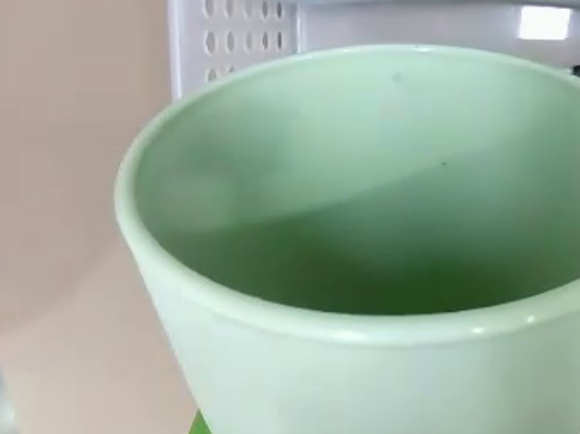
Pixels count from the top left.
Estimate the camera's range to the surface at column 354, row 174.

Maybe 12.7 cm.

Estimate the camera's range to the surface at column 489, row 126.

Maybe 11.5 cm.

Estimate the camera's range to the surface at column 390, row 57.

Maybe 11.7 cm.

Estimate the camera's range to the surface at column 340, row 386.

Maybe 6.5 cm.

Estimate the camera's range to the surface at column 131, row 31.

Maybe 28.0 cm.

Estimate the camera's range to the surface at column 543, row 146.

Maybe 10.7 cm.

